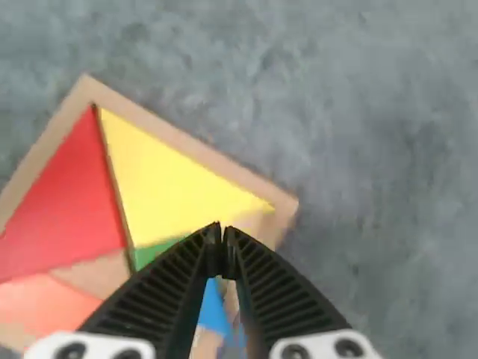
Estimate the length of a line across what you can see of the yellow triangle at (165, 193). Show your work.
True span ≈ 4.9 cm
Edge pixels: (134, 248), (187, 156)
Apparent span = √((187 − 134)² + (248 − 156)²) = 106 px
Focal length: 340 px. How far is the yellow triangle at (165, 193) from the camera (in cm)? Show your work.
Depth = focal length × true span ÷ apparent span = 340 × 4.9 ÷ 106 = 15.7 cm
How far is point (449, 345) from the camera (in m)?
0.183
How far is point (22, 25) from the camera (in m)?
0.166
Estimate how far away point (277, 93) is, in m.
0.180
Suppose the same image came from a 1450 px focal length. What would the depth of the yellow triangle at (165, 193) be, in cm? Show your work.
Depth = focal length × true span ÷ apparent span = 1450 × 4.9 ÷ 106 = 67.0 cm
